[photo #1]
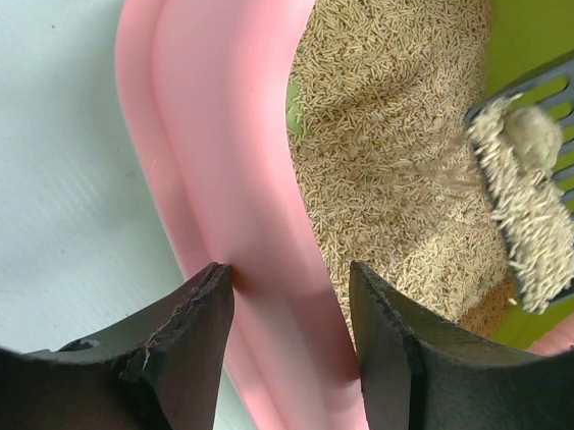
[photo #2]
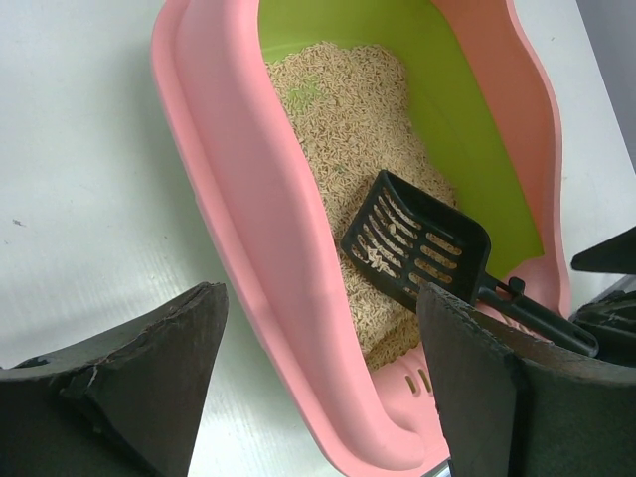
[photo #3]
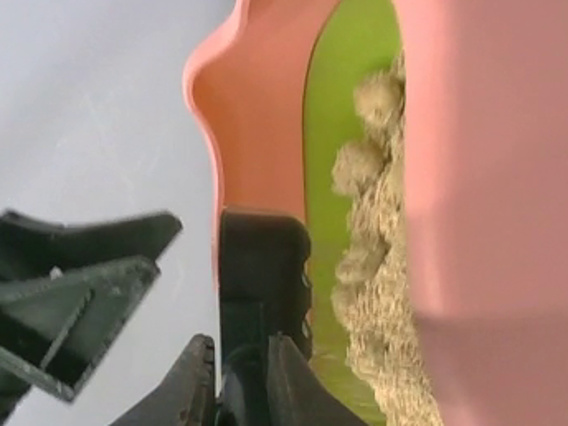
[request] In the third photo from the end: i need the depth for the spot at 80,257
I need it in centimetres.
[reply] Around 21.7 centimetres.
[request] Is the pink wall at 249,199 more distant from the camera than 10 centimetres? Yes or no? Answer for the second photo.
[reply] yes
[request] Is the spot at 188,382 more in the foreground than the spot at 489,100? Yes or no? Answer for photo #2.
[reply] yes
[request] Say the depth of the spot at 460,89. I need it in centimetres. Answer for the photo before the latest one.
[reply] Somewhere near 36.0 centimetres.
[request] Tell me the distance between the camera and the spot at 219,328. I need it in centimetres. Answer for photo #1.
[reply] Somewhere near 12.5 centimetres.
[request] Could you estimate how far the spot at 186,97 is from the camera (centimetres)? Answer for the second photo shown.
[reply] Roughly 22.2 centimetres.
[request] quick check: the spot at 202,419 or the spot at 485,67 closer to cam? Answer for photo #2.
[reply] The spot at 202,419 is closer to the camera.
